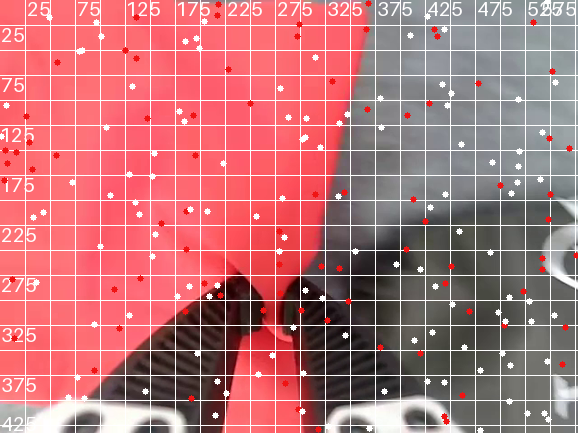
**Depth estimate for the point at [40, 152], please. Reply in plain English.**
It's about 15.4cm away.

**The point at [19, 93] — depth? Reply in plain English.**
Roughly 14.9cm.

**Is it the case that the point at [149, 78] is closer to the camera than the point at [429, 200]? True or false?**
true

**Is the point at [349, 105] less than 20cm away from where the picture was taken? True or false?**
true

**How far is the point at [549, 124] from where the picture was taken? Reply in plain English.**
Depth: 16.5cm.

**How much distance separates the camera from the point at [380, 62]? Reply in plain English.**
It's about 15.9cm away.

